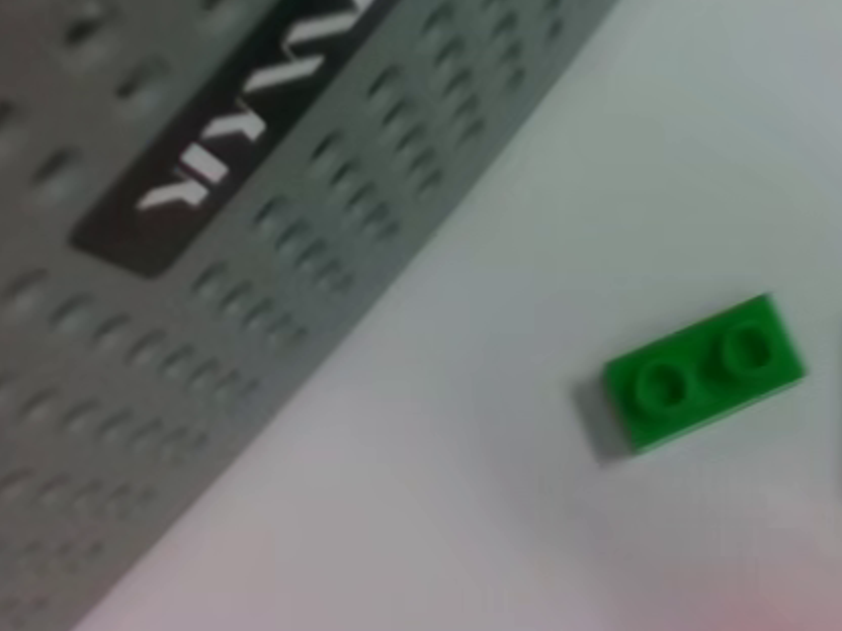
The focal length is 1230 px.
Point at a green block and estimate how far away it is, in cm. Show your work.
Location: (701, 373)
Opposite edges: (617, 410), (789, 334)
Size in the image = √((789 − 617)² + (410 − 334)²) = 188 px
Actual size ≈ 3.2 cm
Depth = focal length × actual size / size in the image = 1230 × 3.2 / 188 = 20.9 cm
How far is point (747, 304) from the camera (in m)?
0.210
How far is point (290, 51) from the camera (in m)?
0.124
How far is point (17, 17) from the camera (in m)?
0.088
